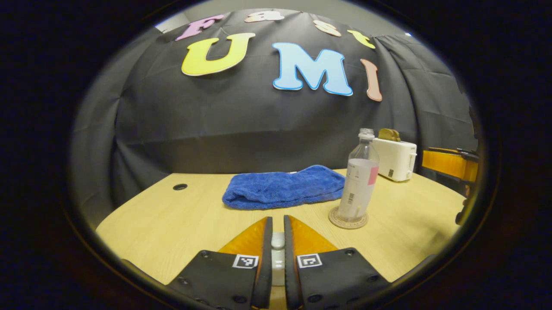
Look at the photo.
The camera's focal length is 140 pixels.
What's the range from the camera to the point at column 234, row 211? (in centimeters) 31.1 cm
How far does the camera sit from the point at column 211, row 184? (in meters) 0.470 m
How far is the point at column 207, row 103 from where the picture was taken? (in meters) 0.479 m
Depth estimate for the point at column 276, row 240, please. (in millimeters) 94 mm
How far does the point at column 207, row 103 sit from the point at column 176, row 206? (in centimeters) 45.2 cm
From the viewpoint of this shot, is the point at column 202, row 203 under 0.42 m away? yep
